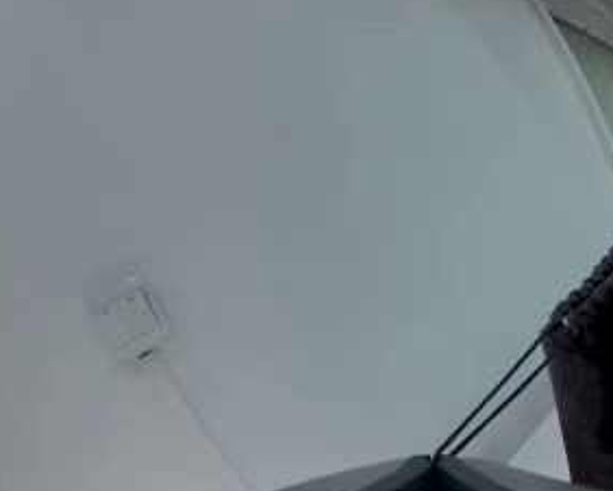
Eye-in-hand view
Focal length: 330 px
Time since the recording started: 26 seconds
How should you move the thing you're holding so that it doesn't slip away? Slowly, with a firm grip
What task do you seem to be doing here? Pulling a dark bag's drawstring
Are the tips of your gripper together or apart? Together
Which of the two, the drawstring @ (488, 398) or pixel (403, 101), is further from the camera? Pixel (403, 101)
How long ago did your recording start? The recording started 26 seconds ago.
